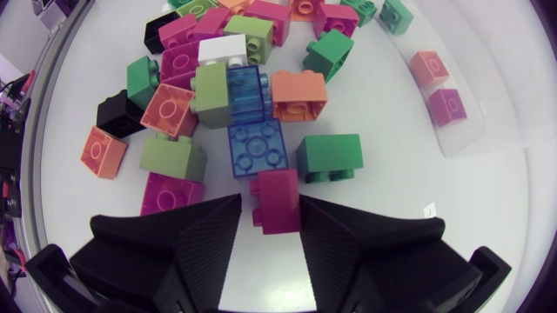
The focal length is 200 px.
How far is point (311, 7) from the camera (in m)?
0.146
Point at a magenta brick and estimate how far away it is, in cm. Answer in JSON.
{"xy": [278, 202], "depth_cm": 9.2}
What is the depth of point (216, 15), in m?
0.123
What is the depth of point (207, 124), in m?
0.124
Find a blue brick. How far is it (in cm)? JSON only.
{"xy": [254, 150], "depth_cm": 11.1}
